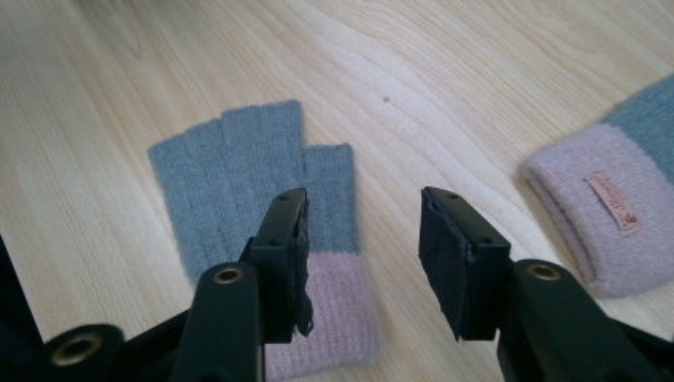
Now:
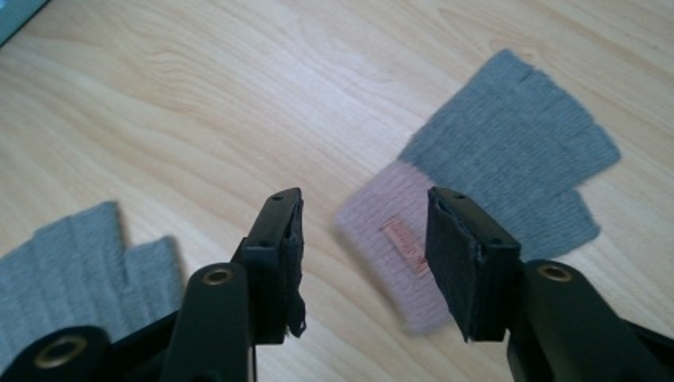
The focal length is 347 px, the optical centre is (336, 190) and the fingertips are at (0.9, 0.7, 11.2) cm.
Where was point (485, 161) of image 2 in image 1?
out of view
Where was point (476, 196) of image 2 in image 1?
out of view
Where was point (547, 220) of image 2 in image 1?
out of view
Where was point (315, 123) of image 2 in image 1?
[509, 75]
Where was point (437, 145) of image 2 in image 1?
[649, 117]
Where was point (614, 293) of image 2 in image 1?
out of view
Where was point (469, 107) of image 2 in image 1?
out of view
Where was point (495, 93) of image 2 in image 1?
out of view
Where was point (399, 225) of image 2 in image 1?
[606, 180]
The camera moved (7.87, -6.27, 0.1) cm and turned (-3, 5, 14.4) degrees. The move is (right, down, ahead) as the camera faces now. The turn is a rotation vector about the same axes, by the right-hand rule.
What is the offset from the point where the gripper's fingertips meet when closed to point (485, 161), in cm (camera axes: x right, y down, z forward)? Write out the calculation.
Same point in image 1: out of view, so can't triangulate
Estimated depth: about 19.0 cm
Right of the camera = (x - centre x) * depth / focal length = (485 - 336) * 19.0 / 347 = 8.2 cm
Down from the camera = (y - centre y) * depth / focal length = (161 - 190) * 19.0 / 347 = -1.6 cm
From the fingertips = (right, down, depth) - fingertips = (8.2, -1.6, 19.0) - (0.9, 0.7, 11.2) = (7.3, -2.3, 7.8) cm
Between the fingers? no
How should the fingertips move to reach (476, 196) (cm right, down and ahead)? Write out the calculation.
Same point in image 1: out of view, so can't triangulate
Estimated depth: about 18.4 cm
Right of the camera = (x - centre x) * depth / focal length = (476 - 336) * 18.4 / 347 = 7.4 cm
Down from the camera = (y - centre y) * depth / focal length = (196 - 190) * 18.4 / 347 = 0.3 cm
From the fingertips = (right, down, depth) - fingertips = (7.4, 0.3, 18.4) - (0.9, 0.7, 11.2) = (6.5, -0.4, 7.2) cm
Between the fingers? no
